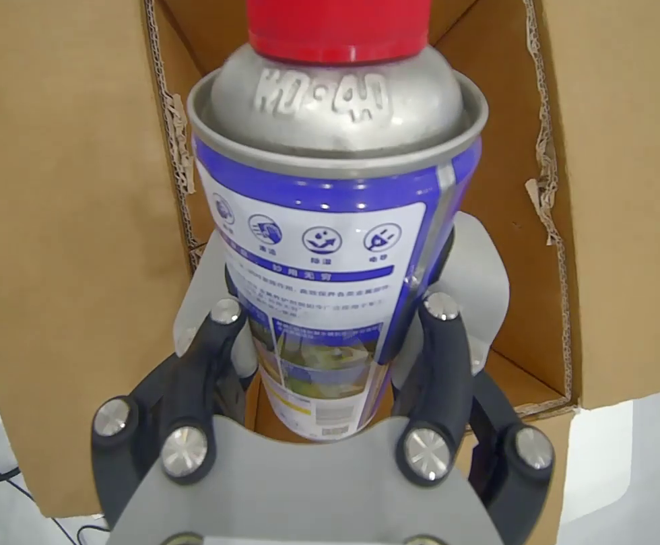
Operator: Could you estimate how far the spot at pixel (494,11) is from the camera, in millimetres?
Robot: Close to 197 millimetres.
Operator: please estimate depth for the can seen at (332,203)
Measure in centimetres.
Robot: 5.6 centimetres from the camera.
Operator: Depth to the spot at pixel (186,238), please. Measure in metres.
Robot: Looks like 0.179 metres.
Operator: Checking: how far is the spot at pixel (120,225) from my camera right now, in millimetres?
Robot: Maybe 165 millimetres.
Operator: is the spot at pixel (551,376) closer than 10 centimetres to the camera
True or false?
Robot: False
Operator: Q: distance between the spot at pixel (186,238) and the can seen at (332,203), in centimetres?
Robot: I get 14.7 centimetres.
